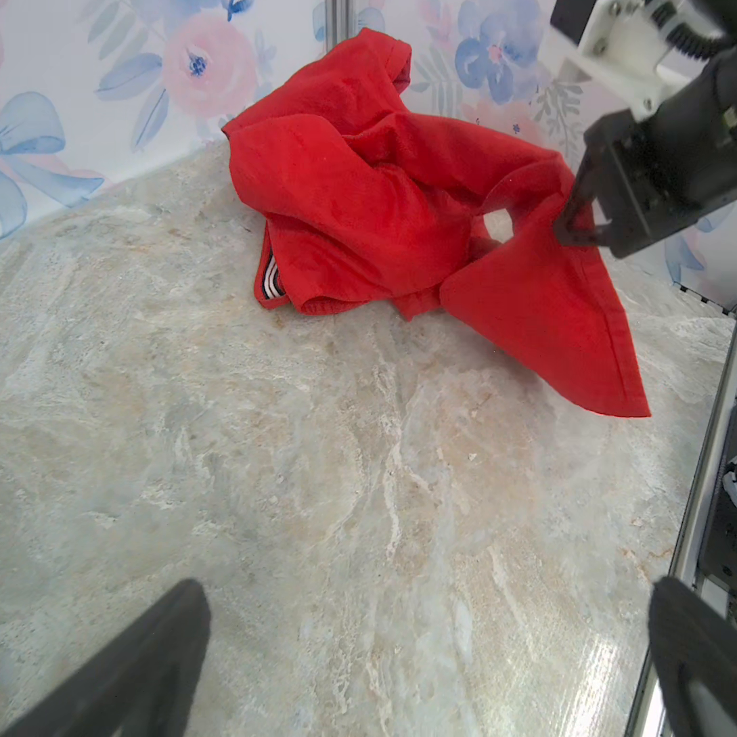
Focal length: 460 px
If I want the fingers aimed exactly at the red cloth located at column 373, row 185, how do I shift them without going forward?
Left: 5.1 cm and up: 1.0 cm.
From the fingertips, how far forward (along the gripper axis) is the red cloth located at column 373, row 185?
Around 41.5 cm.
